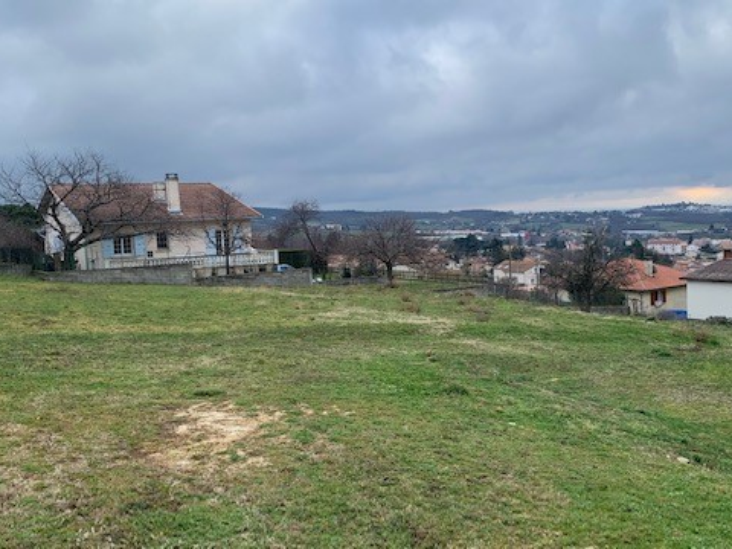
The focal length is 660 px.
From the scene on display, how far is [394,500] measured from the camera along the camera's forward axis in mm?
5812

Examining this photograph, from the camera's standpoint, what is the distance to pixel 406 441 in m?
7.57

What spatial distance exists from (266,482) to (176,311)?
1435 centimetres

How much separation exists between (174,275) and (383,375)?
72.5 feet

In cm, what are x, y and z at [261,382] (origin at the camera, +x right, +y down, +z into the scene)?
(-170, 175, 1068)

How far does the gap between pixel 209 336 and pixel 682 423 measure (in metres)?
10.3

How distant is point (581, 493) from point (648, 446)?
2.68 m

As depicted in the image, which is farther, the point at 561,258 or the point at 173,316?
the point at 561,258

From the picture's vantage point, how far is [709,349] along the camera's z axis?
17.9 metres

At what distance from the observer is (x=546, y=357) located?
1546cm

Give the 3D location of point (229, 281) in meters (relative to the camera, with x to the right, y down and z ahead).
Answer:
(-7.10, 0.36, 34.14)

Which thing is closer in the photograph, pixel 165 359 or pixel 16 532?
pixel 16 532

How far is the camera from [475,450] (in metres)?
7.39

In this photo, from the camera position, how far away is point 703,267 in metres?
40.1

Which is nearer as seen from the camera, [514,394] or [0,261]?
[514,394]

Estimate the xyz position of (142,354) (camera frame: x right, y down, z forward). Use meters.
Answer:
(-4.41, 1.58, 12.93)

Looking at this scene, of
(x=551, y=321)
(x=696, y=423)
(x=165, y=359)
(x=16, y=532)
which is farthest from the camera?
(x=551, y=321)

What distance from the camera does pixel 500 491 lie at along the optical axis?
6.15 meters

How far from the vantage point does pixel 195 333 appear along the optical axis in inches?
635

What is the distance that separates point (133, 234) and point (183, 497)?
34.2 meters

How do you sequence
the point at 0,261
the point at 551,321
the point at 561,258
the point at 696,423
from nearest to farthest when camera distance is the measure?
the point at 696,423, the point at 551,321, the point at 0,261, the point at 561,258

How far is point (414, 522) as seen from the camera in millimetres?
5411

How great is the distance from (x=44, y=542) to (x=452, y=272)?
5224 cm
